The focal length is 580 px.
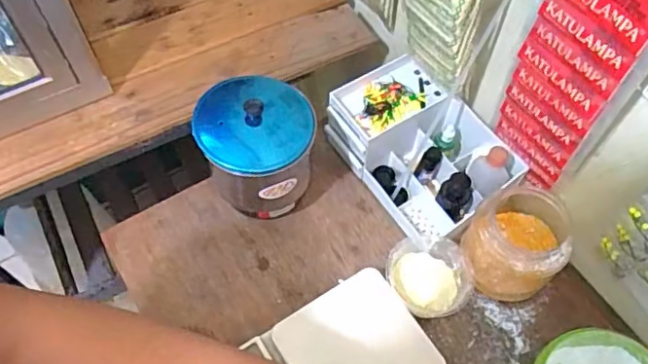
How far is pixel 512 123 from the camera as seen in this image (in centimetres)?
66.9

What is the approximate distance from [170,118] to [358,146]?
246 millimetres

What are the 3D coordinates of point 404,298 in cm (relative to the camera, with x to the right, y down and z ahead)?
(9.6, 13.9, 69.2)

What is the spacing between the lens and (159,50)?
2.640 feet

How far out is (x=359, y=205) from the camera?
0.776 meters

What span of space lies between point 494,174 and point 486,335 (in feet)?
0.637

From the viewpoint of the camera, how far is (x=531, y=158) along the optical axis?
0.675 m

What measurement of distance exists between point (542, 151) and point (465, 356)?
0.256m

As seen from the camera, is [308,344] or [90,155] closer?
[308,344]

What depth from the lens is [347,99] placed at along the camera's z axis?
765 mm

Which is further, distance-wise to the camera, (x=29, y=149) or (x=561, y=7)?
(x=29, y=149)

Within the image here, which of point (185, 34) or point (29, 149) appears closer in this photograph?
point (29, 149)

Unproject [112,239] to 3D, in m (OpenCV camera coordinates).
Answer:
(-0.271, 0.074, 0.739)

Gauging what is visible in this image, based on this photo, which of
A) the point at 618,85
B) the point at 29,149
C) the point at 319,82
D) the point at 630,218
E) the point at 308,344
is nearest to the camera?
the point at 618,85

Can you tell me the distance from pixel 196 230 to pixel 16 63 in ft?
0.966

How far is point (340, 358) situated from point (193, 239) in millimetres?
248

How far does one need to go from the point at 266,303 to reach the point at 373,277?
0.138 m

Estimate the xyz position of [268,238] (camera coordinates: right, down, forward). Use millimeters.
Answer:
(-73, 74, 754)

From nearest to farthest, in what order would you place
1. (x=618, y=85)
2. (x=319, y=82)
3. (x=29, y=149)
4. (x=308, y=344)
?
(x=618, y=85), (x=308, y=344), (x=29, y=149), (x=319, y=82)

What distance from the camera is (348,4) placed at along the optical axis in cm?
85.8

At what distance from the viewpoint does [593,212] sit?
2.153ft

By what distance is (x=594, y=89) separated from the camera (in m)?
0.521

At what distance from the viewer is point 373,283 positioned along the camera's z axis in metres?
0.679
